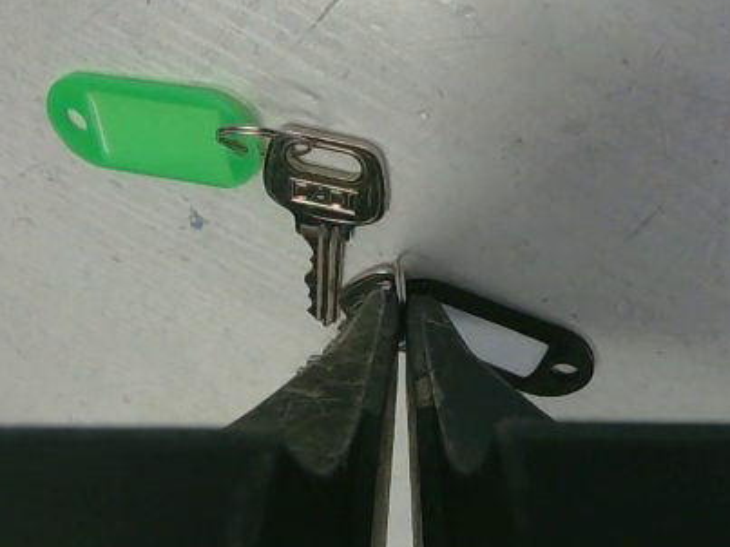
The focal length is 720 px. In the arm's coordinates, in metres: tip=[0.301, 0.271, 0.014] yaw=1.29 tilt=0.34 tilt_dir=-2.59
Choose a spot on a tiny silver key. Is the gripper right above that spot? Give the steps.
Tiny silver key: pixel (330, 200)
Going straight down, the gripper lands at: (412, 277)
Error right in the picture ≈ -0.017 m
Error up in the picture ≈ 0.019 m
Picture right, in the arm's axes = (cos(yaw), sin(yaw)) = (cos(1.29), sin(1.29)) = (0.277, 0.961)
Picture up, in the arm's axes = (-sin(yaw), cos(yaw)) = (-0.961, 0.277)
Move = error right × picture right + error up × picture up = -0.017 × (0.277, 0.961) + 0.019 × (-0.961, 0.277) = (-0.023, -0.011) m
Goal = tip + move = (0.301, 0.271) + (-0.023, -0.011) = (0.278, 0.260) m
Length of the move = √((-0.023)² + (-0.011)²) = 0.025 m
Lined up (within 0.02 m)? 0.025 ≥ 0.02, so no
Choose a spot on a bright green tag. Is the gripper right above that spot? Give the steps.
Bright green tag: pixel (133, 125)
Going straight down, the gripper lands at: (412, 277)
Error right in the picture ≈ -0.059 m
Error up in the picture ≈ 0.030 m
Picture right, in the arm's axes = (cos(yaw), sin(yaw)) = (cos(1.29), sin(1.29)) = (0.277, 0.961)
Picture up, in the arm's axes = (-sin(yaw), cos(yaw)) = (-0.961, 0.277)
Move = error right × picture right + error up × picture up = -0.059 × (0.277, 0.961) + 0.030 × (-0.961, 0.277) = (-0.045, -0.048) m
Goal = tip + move = (0.301, 0.271) + (-0.045, -0.048) = (0.256, 0.223) m
Length of the move = √((-0.045)² + (-0.048)²) = 0.066 m
Lined up (within 0.02 m)? 0.066 ≥ 0.02, so no
